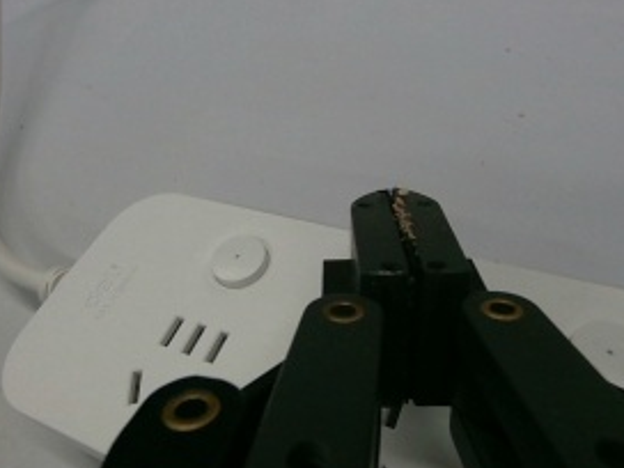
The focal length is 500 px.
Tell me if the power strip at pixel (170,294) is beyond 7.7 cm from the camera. yep
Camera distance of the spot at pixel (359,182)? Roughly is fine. 18 cm
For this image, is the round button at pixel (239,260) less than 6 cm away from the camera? nope
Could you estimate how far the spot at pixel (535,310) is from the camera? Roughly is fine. 7 cm
